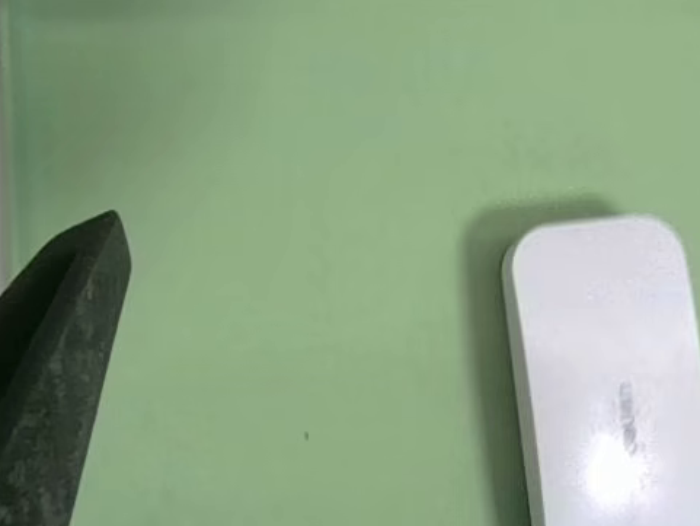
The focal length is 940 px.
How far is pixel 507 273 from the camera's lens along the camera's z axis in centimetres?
30.5

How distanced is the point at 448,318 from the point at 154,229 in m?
0.103

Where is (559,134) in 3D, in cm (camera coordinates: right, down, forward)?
(7.5, -4.6, 33.2)

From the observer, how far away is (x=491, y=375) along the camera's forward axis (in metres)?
0.324

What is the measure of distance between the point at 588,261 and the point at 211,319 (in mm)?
125

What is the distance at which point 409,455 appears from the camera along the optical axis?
1.043 ft

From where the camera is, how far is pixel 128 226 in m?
0.309

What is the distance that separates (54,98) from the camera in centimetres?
30.7

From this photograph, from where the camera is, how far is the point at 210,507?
12.11 inches

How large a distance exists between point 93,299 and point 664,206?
269 millimetres

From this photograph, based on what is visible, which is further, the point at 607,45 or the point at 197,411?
the point at 607,45

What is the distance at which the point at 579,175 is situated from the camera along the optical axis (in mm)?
332

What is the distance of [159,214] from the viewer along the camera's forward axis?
310mm

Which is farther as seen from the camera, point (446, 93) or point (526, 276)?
point (446, 93)

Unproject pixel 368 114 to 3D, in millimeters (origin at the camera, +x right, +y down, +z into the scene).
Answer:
(7, -51, 322)

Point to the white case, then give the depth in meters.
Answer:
(613, 414), 0.295 meters

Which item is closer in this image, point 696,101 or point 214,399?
point 214,399

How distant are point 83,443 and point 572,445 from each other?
21.6cm
